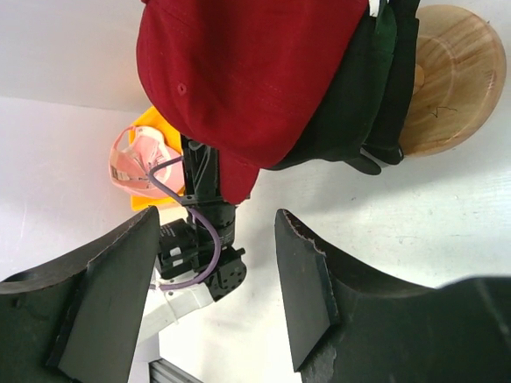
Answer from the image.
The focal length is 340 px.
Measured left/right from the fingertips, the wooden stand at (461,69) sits 21.9 cm right.
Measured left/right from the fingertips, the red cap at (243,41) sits 1.3 cm right.
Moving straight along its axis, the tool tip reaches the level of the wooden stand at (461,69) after 19.6 cm.
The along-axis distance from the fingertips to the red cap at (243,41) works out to 12.2 cm.
